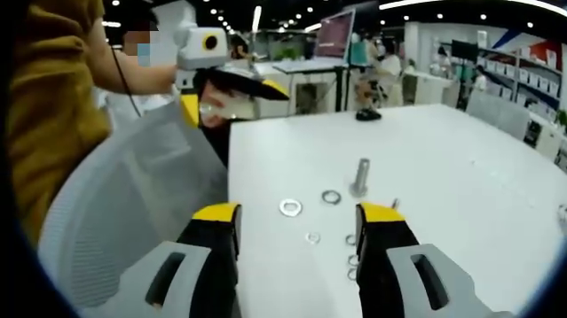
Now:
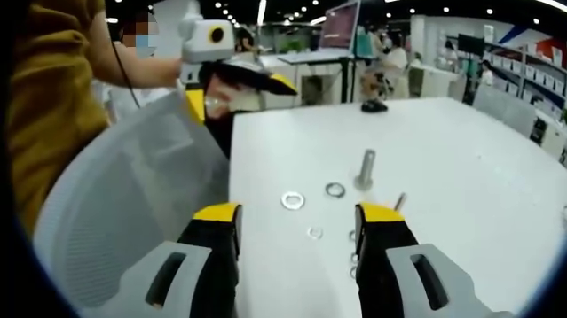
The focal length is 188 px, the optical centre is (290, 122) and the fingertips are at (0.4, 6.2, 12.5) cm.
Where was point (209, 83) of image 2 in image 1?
[204, 90]
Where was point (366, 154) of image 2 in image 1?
[361, 162]
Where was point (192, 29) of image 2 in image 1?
[186, 37]
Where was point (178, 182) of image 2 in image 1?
[176, 189]
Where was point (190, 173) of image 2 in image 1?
[188, 180]
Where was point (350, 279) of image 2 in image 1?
[348, 281]
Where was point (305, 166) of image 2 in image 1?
[301, 174]
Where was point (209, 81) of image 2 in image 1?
[204, 87]
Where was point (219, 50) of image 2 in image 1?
[213, 57]
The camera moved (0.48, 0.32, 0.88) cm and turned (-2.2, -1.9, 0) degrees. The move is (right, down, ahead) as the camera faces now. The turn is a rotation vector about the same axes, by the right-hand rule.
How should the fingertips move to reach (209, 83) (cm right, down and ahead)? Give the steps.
Match in image 1: (204, 90)
Lens distortion: small
With the camera's turn undone = (204, 90) rotated by (2.2, 1.9, 0) degrees = (211, 83)
Disparity in x = 211 - 209 = 2 px, too small to triangulate
Depth by eye ≈ 30.2 cm
Right of the camera ≈ -14.1 cm
Down from the camera ≈ -6.8 cm
Offset = (right, down, depth) - fingertips = (-14.1, -6.8, 30.2) - (0.4, 6.2, 12.5) = (-14.5, -13.0, 17.7) cm
Between the fingers? no
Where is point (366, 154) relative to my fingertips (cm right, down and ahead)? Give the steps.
Match in image 1: (361, 162)
Lens distortion: small
With the camera's turn undone = (361, 162) rotated by (2.2, 1.9, 0) degrees = (368, 155)
Disparity in x = 368 - 366 = 2 px, too small to triangulate
Depth by eye ≈ 25.9 cm
Right of the camera ≈ 11.2 cm
Down from the camera ≈ 4.7 cm
Offset = (right, down, depth) - fingertips = (11.2, 4.7, 25.9) - (0.4, 6.2, 12.5) = (10.8, -1.5, 13.4) cm
Between the fingers? no
